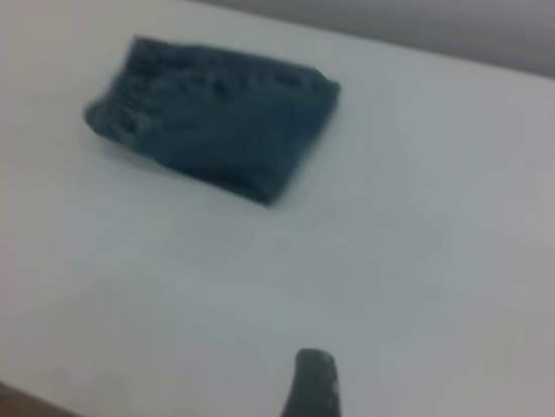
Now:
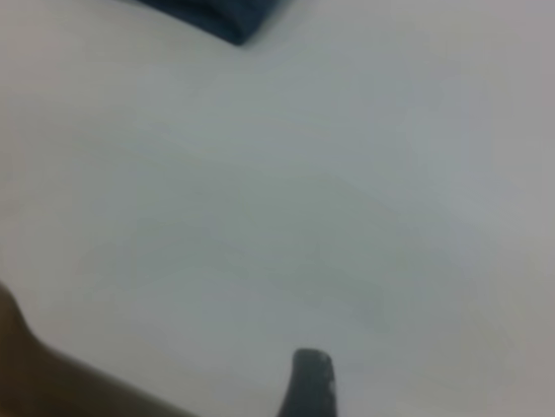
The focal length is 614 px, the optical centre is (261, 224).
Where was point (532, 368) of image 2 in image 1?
out of view
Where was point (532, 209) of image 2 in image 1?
[525, 335]
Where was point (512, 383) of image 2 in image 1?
out of view
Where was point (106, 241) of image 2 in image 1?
[191, 384]
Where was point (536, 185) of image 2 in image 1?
[527, 313]
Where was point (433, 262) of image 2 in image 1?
[447, 386]
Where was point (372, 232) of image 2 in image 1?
[396, 364]
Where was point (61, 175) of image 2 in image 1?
[152, 330]
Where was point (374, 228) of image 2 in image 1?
[398, 360]
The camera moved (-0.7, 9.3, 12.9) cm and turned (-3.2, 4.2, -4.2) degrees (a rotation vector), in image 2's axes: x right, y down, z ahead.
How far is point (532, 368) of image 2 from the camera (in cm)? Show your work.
Same point in image 1: out of view, so can't triangulate
Depth by eye ≈ 38.5 cm
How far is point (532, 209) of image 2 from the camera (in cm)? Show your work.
Same point in image 1: (525, 335)
Lens distortion: small
Corrected for the turn = (525, 335) rotated by (3.2, -4.2, 4.2) degrees = (464, 314)
Shift in y = 314 - 209 = 105 px
Pixels from centre = 314 - 224 = 90 px
Depth = (focal length × move down - pixels from centre × move ahead) / shift = (614 × 9.3 - 90 × 12.9) / 105 = (5710.2 - 1161) / 105 = 4549.2 / 105 = 43.3 cm
